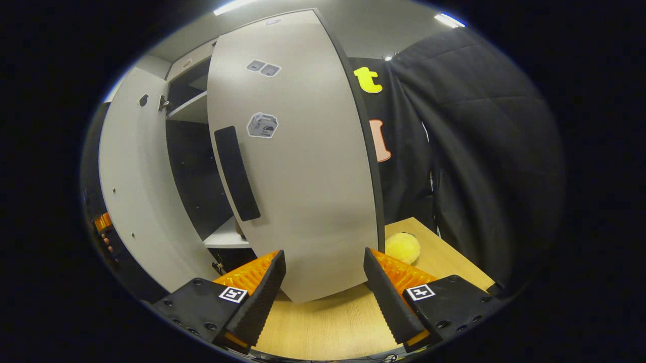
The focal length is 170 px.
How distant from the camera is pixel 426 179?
2.961ft

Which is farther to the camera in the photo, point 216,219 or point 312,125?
point 216,219

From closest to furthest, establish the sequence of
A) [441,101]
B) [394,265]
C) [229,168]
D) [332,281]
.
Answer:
[394,265]
[229,168]
[332,281]
[441,101]

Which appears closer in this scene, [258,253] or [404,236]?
[258,253]

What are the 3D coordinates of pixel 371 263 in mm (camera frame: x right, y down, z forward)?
(41, 78, 115)

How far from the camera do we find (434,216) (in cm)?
86.2

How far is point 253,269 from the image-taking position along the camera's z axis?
0.316 feet

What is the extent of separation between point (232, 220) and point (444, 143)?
113.9 cm

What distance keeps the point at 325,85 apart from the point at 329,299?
0.66 metres

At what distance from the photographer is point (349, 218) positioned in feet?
0.93

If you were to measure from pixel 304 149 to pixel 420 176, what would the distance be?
0.96 m

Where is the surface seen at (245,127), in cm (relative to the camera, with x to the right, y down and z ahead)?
(-12.2, -9.6, 22.0)

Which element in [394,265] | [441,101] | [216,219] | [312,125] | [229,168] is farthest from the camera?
[441,101]

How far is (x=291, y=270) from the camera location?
0.27m

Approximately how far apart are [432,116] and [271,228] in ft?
3.48

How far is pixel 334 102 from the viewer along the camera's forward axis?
9.55 inches

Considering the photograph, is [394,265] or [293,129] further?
[293,129]

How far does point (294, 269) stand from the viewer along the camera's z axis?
27.3cm

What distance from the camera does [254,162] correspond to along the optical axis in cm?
23.2

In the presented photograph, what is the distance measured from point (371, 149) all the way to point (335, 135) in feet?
0.23

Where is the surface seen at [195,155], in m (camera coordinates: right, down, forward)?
(-0.442, -0.105, 0.423)

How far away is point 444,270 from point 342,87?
665mm

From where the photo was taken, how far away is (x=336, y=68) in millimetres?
228
